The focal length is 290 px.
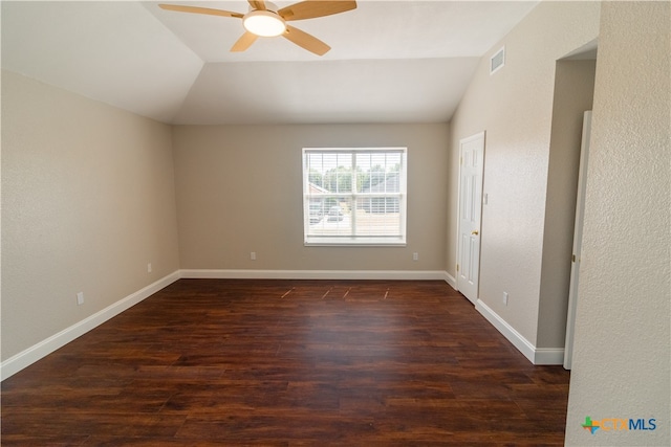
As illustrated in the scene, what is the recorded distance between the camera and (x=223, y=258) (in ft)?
15.9

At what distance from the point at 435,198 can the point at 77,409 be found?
453cm

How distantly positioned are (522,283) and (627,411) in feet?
6.58

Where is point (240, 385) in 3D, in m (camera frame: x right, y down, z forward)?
(-0.72, 1.23, 2.23)

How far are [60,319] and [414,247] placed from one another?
435cm

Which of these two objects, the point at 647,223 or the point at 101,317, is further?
the point at 101,317

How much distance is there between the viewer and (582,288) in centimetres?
99

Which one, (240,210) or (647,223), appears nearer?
(647,223)

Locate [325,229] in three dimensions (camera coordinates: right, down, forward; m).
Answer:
(-0.16, 0.10, 4.85)

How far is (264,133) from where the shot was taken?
4.62 metres

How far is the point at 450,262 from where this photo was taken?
4500mm

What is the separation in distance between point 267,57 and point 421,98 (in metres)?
2.06

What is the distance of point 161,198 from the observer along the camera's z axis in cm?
445

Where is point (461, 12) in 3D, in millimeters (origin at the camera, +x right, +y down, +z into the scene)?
(1076, -1804, 2508)

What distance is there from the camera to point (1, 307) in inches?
91.0

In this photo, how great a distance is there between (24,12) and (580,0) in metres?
3.78

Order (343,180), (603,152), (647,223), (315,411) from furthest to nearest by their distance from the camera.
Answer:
(343,180), (315,411), (603,152), (647,223)

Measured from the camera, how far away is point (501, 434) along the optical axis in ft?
5.85

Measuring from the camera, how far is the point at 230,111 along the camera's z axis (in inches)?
169

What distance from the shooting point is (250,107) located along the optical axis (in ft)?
13.8

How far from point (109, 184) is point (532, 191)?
4385 mm

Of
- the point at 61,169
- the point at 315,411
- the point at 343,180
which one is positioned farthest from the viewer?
the point at 343,180

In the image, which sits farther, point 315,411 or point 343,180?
point 343,180
